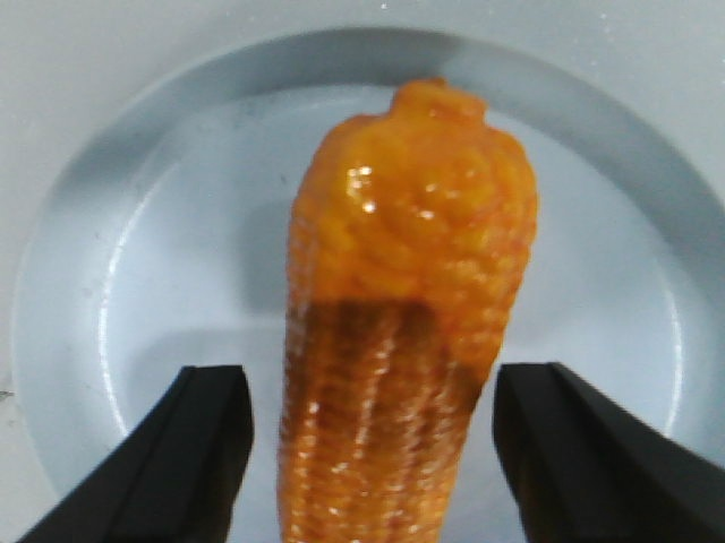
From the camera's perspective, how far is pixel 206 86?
13.3cm

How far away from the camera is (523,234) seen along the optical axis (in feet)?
0.333

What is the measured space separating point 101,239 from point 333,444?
0.082 m

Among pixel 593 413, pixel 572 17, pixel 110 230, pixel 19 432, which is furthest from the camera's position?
pixel 19 432

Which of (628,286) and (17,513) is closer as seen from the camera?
(628,286)

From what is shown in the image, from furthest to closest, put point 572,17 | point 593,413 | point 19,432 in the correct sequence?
point 19,432 → point 572,17 → point 593,413

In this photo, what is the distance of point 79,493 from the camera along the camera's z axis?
0.076 m

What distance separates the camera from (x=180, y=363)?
0.527 feet

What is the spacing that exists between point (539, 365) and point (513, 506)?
0.246 feet

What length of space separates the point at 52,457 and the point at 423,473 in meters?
0.111

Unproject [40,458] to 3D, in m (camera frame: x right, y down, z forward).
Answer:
(-0.091, 0.057, 0.160)

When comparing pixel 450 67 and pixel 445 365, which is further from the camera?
pixel 450 67

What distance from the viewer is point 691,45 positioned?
0.122 m

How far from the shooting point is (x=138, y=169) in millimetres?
142

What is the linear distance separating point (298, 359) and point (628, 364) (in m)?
0.090

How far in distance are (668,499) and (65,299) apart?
0.463 feet

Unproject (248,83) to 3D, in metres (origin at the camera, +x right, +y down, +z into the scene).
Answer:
(-0.026, -0.042, 0.132)

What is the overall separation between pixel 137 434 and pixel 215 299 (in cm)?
6.7

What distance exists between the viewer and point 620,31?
0.123m

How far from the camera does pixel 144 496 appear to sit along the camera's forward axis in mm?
76

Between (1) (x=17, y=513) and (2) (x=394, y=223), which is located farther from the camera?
(1) (x=17, y=513)

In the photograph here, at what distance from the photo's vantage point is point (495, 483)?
16.2 centimetres

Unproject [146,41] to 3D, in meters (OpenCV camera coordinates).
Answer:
(-0.051, -0.052, 0.135)
